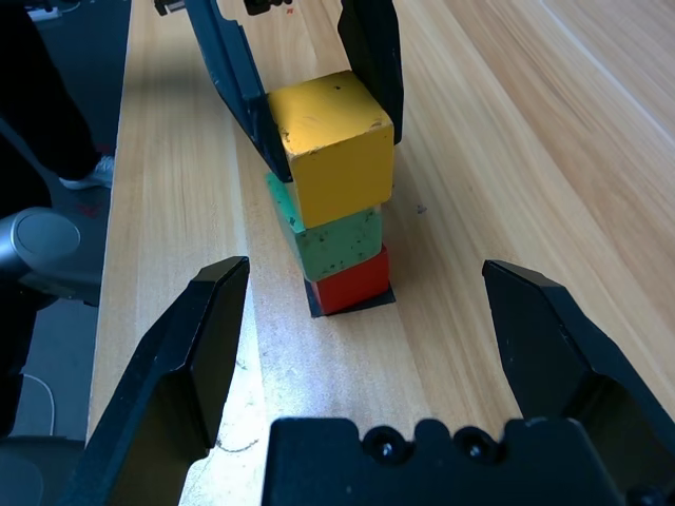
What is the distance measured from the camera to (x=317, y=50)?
1.241 ft

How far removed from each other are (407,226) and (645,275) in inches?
5.36

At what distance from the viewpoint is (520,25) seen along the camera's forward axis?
0.378 metres

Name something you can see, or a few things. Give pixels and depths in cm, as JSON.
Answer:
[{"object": "red block", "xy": [352, 281], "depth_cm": 22.0}, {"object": "green block", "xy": [334, 234], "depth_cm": 18.6}, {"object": "yellow block", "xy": [330, 136], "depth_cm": 15.3}]

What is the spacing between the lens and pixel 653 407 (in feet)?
0.236

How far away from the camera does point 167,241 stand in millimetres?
274

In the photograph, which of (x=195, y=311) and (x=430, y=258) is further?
(x=430, y=258)

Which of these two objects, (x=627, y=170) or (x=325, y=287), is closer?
(x=325, y=287)

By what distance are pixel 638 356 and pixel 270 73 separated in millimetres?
335

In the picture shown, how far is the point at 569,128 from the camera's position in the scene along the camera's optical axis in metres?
0.303

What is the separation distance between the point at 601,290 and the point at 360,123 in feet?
0.560

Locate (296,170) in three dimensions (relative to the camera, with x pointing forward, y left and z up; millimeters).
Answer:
(153, 13, 30)

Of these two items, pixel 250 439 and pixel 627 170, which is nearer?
pixel 250 439

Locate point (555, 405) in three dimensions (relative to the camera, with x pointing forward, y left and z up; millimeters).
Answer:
(89, -48, -33)

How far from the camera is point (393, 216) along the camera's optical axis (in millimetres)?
275

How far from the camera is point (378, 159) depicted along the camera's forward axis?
6.41 inches

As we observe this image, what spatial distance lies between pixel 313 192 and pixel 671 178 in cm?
25.3

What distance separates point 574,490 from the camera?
5.4 cm
